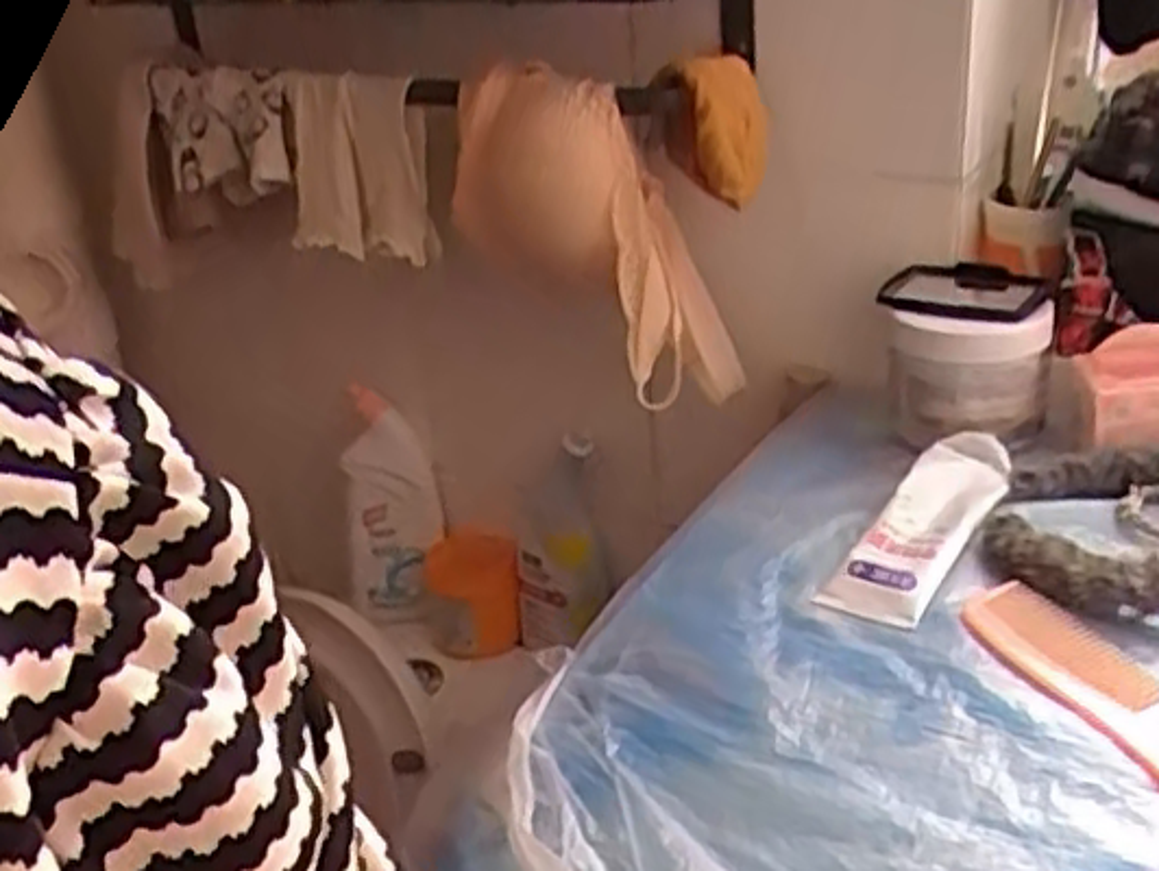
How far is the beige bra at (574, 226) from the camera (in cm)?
90.1
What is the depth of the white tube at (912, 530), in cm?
70.2
